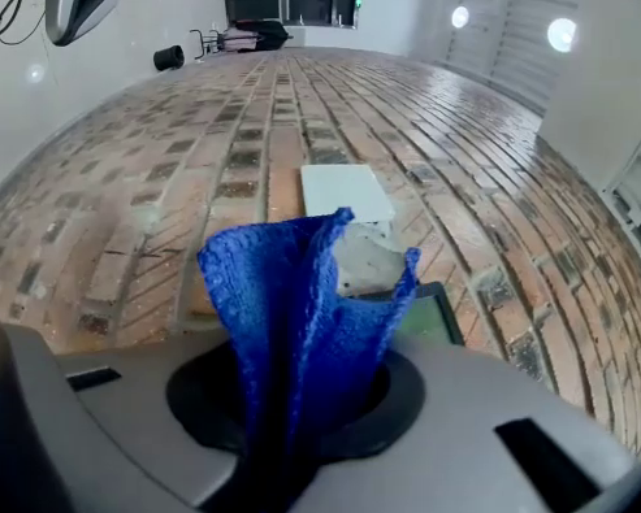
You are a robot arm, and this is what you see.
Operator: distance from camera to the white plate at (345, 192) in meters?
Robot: 0.196 metres
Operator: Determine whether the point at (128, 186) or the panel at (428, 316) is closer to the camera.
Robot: The panel at (428, 316)
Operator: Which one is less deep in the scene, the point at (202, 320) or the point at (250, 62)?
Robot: The point at (202, 320)
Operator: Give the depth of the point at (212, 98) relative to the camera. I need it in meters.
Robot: 0.402 metres
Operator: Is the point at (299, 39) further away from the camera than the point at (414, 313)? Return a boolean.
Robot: True
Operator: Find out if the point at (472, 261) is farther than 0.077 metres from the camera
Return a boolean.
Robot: True
